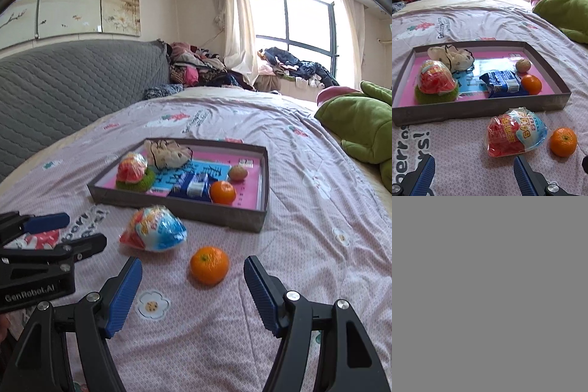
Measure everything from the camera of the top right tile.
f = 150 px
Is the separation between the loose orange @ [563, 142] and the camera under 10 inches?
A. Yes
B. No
A. Yes
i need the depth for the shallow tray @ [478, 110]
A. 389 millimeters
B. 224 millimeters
B. 224 millimeters
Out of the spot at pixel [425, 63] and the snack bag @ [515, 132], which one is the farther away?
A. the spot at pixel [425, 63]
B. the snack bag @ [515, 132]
A. the spot at pixel [425, 63]
